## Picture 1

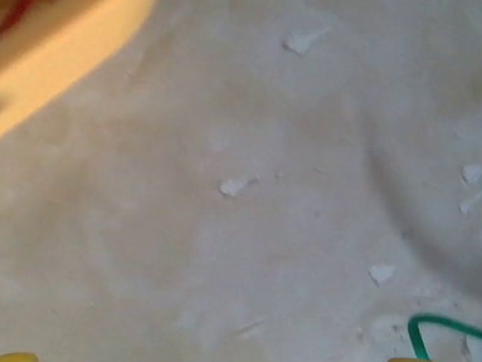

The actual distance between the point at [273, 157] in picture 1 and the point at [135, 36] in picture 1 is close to 56 mm.
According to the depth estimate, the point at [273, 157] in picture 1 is 155 mm from the camera.
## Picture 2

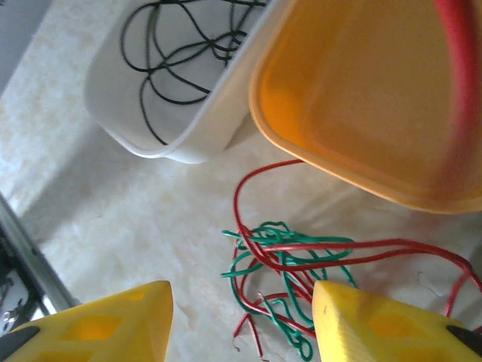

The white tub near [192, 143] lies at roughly 227 mm from the camera.
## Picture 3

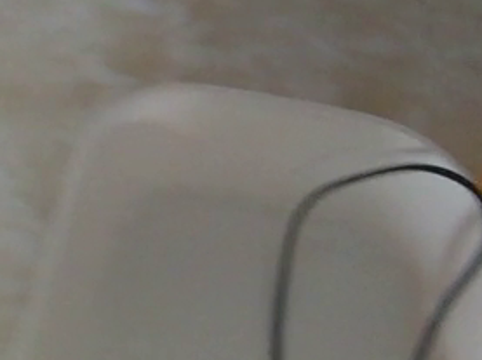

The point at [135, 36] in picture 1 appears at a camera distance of 150 mm.
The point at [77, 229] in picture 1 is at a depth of 139 mm.
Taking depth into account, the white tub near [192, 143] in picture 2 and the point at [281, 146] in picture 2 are 80 mm apart.
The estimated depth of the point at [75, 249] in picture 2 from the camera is 338 mm.
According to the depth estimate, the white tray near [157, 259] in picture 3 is 313 mm from the camera.
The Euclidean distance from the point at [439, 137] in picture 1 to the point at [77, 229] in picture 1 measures 120 mm.
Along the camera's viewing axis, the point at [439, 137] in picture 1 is 169 mm out.
